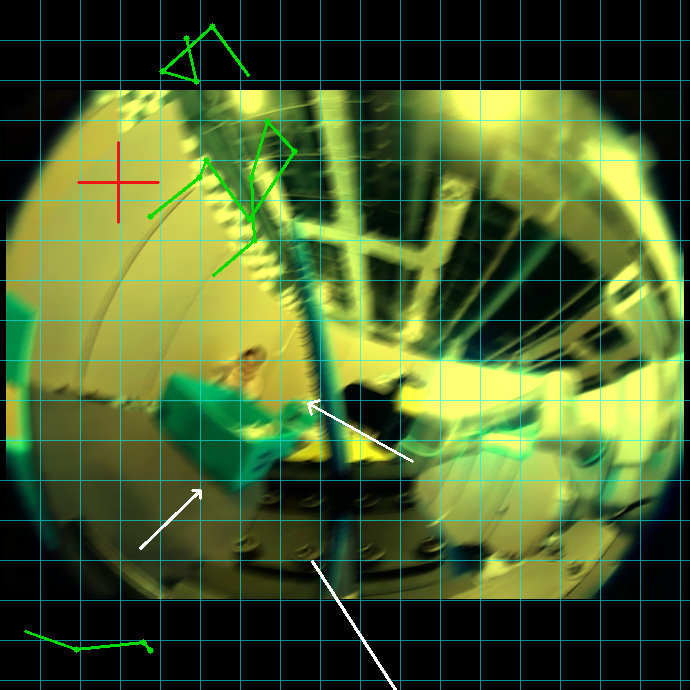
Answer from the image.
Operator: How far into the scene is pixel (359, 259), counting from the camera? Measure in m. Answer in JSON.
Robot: {"answer_m": 5.79}
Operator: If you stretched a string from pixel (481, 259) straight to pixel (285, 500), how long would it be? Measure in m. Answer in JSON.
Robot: {"answer_m": 5.92}
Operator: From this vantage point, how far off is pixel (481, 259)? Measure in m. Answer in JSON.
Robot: {"answer_m": 4.38}
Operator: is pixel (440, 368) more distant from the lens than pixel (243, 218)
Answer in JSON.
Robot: {"answer": false}
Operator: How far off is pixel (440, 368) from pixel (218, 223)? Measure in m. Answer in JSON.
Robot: {"answer_m": 2.36}
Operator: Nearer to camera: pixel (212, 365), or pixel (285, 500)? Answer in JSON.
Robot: {"answer": "pixel (285, 500)"}
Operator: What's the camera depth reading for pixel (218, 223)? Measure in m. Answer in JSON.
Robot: {"answer_m": 1.50}
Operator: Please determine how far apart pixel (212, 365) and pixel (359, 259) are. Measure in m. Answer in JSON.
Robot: {"answer_m": 4.85}
